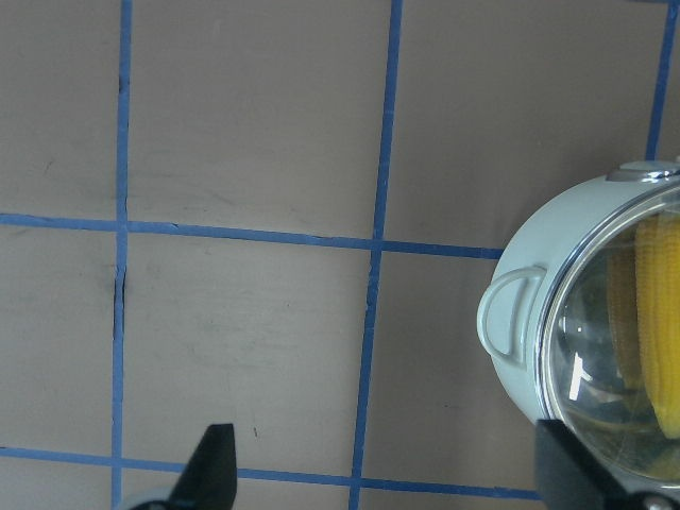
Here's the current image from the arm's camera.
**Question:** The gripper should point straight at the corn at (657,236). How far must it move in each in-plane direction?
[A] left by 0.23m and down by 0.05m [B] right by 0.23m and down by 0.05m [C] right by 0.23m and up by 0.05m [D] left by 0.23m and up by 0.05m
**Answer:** C

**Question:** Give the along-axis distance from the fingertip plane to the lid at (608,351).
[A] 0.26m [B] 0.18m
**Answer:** A

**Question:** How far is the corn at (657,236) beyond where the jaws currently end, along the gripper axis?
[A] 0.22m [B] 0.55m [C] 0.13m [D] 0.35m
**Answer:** A

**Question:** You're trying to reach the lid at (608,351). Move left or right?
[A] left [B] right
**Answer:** B

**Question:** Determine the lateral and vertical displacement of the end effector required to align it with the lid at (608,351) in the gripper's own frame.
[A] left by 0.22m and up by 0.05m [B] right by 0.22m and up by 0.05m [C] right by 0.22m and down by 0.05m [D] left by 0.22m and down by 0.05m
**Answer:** C

